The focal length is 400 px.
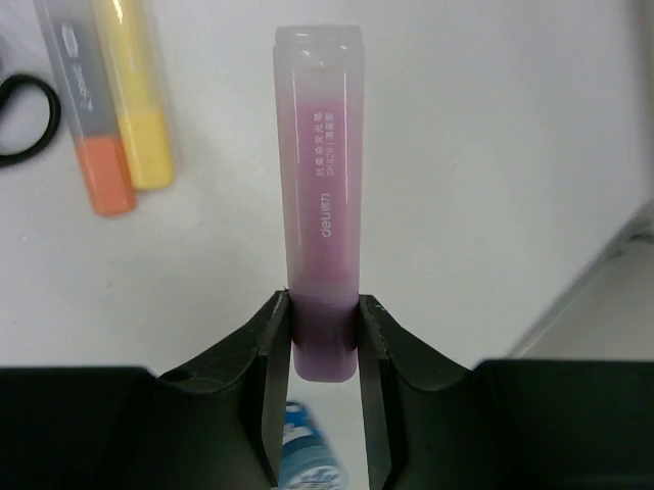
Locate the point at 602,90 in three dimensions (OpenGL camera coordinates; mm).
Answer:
(288, 158, -411)

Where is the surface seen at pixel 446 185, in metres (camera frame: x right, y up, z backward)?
(0.110, 0.052, -0.361)

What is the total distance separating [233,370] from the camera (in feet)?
0.25

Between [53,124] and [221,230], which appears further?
[221,230]

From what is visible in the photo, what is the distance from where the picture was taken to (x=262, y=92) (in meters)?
0.26

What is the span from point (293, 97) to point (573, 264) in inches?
21.11

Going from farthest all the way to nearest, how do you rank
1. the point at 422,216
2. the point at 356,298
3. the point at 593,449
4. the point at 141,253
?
1. the point at 422,216
2. the point at 141,253
3. the point at 356,298
4. the point at 593,449

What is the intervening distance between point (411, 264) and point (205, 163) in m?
0.21

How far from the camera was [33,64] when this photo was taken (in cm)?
20.0

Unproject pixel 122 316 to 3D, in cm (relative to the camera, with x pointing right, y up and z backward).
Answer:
(-13.6, -5.0, -27.1)

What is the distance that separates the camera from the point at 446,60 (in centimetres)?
31.1

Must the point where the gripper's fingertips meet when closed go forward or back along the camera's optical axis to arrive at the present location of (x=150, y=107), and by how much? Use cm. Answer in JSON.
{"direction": "forward", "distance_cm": 7.0}

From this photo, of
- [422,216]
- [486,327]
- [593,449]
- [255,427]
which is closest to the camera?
[593,449]

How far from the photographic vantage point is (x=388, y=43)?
0.28 metres

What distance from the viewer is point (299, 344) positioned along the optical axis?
136 mm

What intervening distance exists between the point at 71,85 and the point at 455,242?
0.33 metres

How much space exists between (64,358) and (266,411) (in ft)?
0.81

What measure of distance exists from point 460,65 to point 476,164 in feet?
0.30

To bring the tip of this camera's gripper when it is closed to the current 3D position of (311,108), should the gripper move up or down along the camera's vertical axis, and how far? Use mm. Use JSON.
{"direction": "up", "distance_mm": 56}

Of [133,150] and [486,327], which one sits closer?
[133,150]

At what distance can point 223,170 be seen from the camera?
26.5cm

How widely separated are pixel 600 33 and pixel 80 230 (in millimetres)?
471

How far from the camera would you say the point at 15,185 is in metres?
0.22

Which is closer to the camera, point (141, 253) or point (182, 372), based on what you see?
point (182, 372)

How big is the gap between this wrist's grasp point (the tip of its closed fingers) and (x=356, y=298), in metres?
0.02

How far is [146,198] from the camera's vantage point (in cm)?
25.0

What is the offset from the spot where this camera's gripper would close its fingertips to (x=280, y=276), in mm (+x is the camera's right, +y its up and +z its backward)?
(-34, -5, -168)
